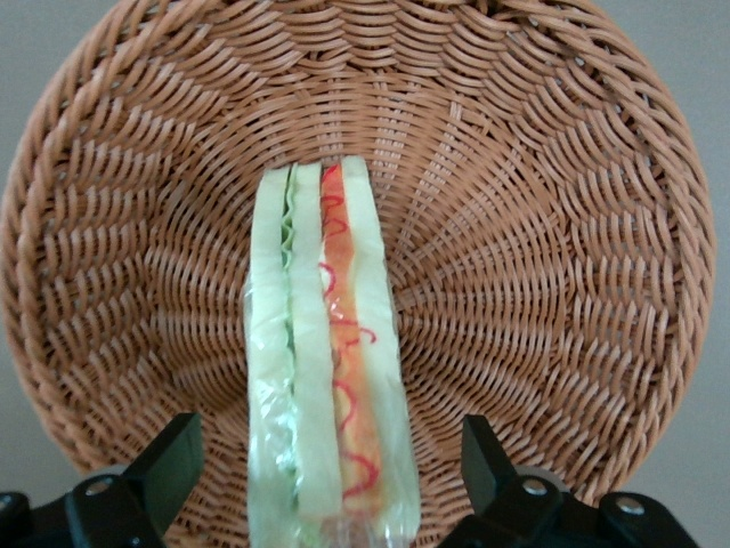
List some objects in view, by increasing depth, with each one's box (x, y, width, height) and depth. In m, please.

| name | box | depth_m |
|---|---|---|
| wrapped sandwich | [244, 156, 176, 392] | 0.125 |
| brown wicker basket | [2, 0, 713, 547] | 0.212 |

